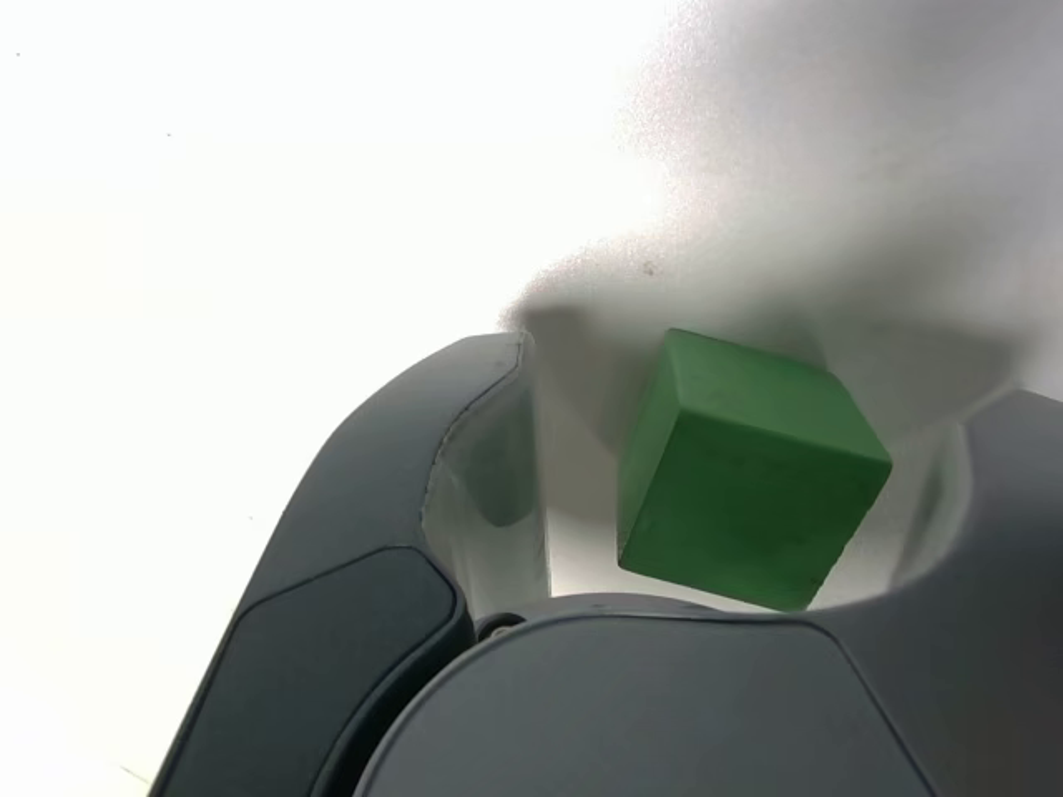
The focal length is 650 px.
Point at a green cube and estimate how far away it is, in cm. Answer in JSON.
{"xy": [754, 465], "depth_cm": 11.8}
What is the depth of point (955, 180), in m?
0.128
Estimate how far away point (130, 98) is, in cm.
14.1
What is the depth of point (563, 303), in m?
0.150
